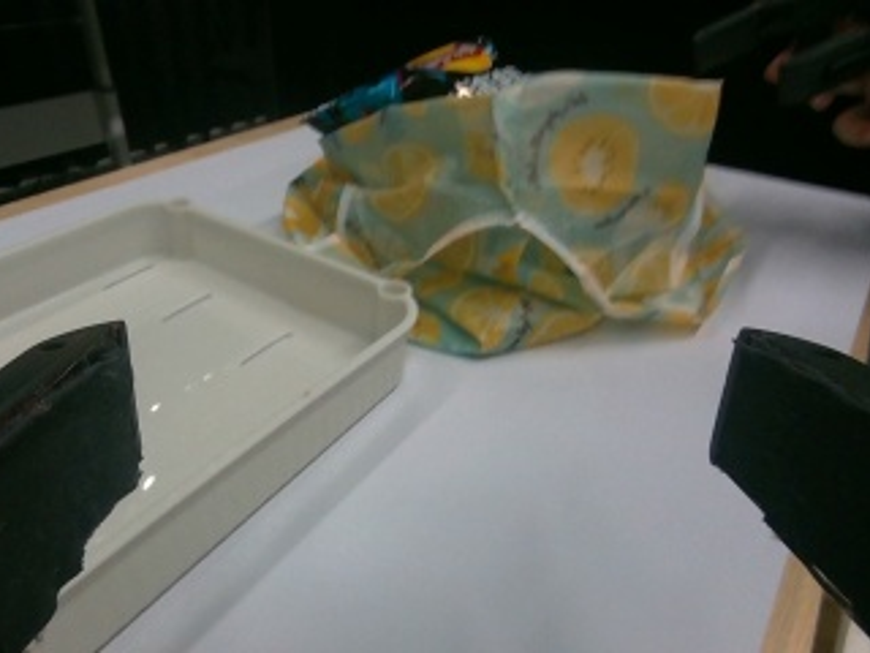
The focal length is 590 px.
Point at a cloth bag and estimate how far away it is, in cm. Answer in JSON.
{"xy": [515, 197], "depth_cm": 29.6}
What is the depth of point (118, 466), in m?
0.09
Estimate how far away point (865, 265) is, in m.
0.40
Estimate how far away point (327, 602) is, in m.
0.20
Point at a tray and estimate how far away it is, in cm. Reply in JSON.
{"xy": [267, 330], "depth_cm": 32.0}
